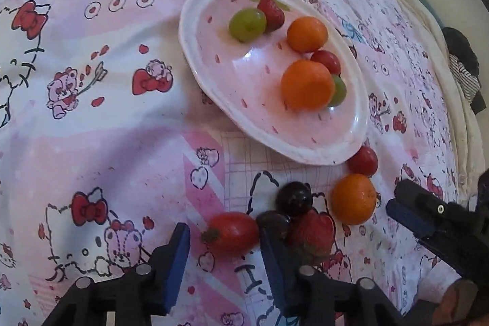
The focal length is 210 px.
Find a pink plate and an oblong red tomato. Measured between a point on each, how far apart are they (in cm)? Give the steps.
Pink plate: pixel (189, 28), depth ≈ 11.5 cm
Oblong red tomato: pixel (231, 232), depth ≈ 11.4 cm
Offset in the image plane ≈ 13.5 cm
Depth offset = 11.5 - 11.4 = 0.1 cm
Straight-line distance = √(offset in the image plane² + depth offset²) = √(13.5² + 0.1²) = 13.5 cm
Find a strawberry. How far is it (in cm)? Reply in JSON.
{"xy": [312, 234], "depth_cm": 12.7}
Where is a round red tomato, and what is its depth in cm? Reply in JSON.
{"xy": [363, 160], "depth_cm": 15.9}
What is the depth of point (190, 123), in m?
0.127
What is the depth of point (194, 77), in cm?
12.0
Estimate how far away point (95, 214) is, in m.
0.098
